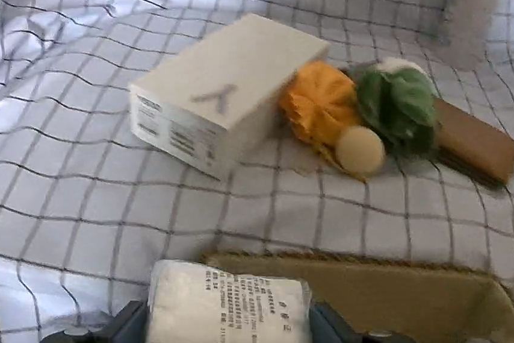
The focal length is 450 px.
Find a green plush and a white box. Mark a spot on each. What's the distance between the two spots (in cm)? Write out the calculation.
Green plush: at (396, 103), depth ≈ 31.2 cm
White box: at (205, 106), depth ≈ 31.3 cm
Gap in the image plane ≈ 14.1 cm
Depth gap = 31.3 − 31.2 = 0.1 cm
Straight-line distance = √(gap in the image plane² + depth gap²) = √(14.1² + 0.1²) = 14.1 cm
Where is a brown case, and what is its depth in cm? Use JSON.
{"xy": [476, 149], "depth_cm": 34.8}
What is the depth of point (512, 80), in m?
0.479
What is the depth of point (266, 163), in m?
0.352
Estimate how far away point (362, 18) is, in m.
0.547
